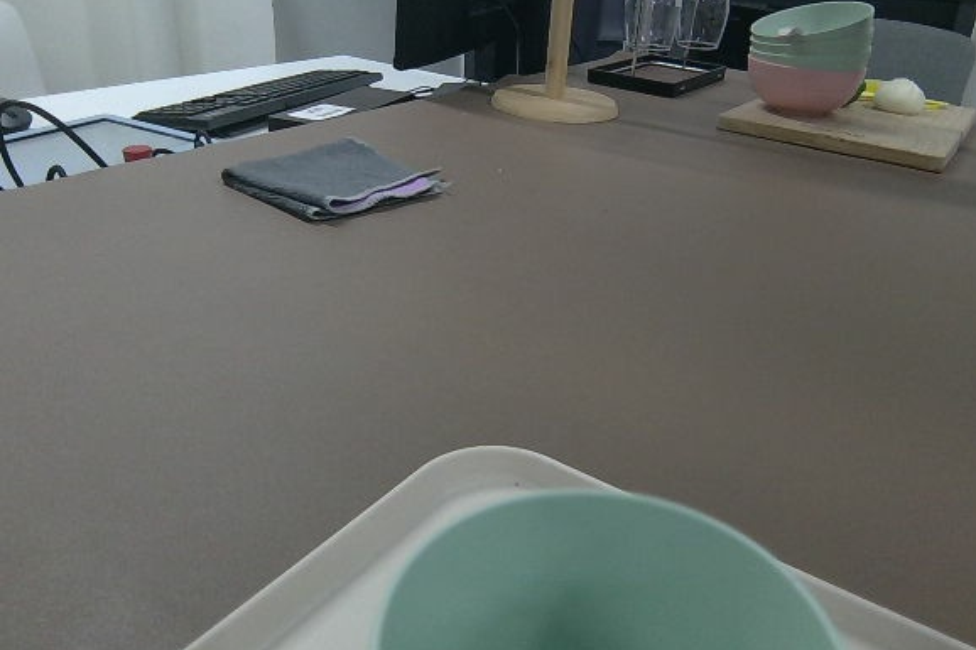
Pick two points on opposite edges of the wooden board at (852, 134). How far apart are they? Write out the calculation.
Real size: about 25.0 cm
Edge pixels: (729, 130), (962, 139)
Apparent size = sqrt((962 - 729)^2 + (139 - 130)^2) = 233 px
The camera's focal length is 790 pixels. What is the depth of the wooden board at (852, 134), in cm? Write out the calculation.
Depth = focal length * real size / apparent size = 790 * 25.0 / 233 = 84.8 cm
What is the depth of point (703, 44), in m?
1.17
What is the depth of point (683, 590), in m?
0.20
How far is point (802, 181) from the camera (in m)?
0.71
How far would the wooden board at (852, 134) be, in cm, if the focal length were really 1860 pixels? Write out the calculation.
Depth = focal length * real size / apparent size = 1860 * 25.0 / 233 = 199.6 cm
